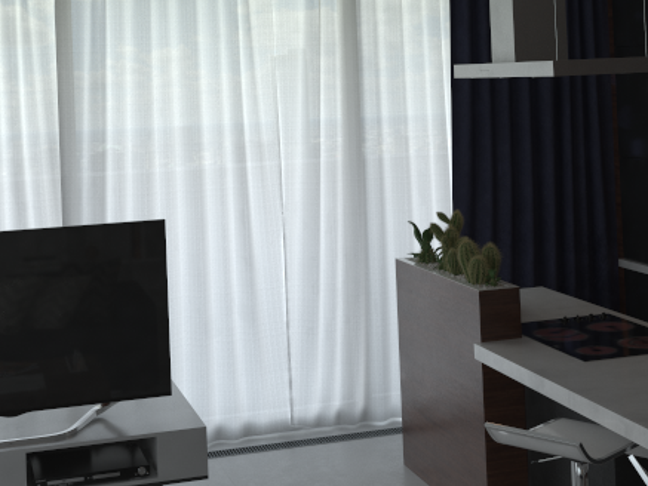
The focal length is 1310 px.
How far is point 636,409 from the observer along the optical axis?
418cm

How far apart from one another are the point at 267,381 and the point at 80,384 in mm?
1733

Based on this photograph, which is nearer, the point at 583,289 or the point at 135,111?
the point at 135,111

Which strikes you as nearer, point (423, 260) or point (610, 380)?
point (610, 380)

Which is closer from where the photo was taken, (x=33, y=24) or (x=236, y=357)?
(x=33, y=24)

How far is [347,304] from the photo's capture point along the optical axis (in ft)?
22.9

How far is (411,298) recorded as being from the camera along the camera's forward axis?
605 centimetres

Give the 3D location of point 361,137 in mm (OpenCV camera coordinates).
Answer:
(193, -552, 6846)

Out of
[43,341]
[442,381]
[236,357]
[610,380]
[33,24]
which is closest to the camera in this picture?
[610,380]

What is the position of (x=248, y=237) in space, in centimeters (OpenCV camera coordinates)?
(-38, -3, 673)

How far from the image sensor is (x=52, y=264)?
5.21 metres

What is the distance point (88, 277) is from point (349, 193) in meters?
1.99

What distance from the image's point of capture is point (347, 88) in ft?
22.4

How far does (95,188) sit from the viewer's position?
6497 millimetres

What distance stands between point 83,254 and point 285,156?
5.80 feet

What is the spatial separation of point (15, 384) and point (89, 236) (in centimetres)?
62

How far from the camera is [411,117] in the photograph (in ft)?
22.9

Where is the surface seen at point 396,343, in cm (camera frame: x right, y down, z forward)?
(39, 52, 709)

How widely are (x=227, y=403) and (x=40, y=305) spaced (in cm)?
182

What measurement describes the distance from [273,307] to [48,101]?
61.0 inches

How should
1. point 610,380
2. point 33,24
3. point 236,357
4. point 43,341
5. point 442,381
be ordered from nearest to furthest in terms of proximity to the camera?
1. point 610,380
2. point 43,341
3. point 442,381
4. point 33,24
5. point 236,357

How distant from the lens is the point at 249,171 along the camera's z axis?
677 cm

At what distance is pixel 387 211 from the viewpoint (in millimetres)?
7006
